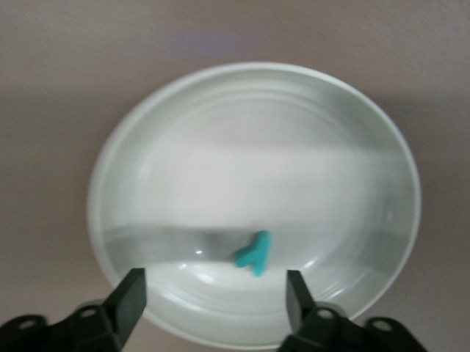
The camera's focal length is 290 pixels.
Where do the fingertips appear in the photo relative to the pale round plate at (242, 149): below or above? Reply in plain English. The fingertips appear below the pale round plate at (242, 149) in the photo.
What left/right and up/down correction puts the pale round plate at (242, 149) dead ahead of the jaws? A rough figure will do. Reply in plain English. Aligning the claw with the pale round plate in the end effector's frame takes 1 cm to the right and 7 cm up.
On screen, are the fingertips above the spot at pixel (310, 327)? Yes.
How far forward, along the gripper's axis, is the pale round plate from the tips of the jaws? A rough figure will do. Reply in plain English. Only counting the approach direction, the pale round plate is forward of the fingertip plane by 2 cm.
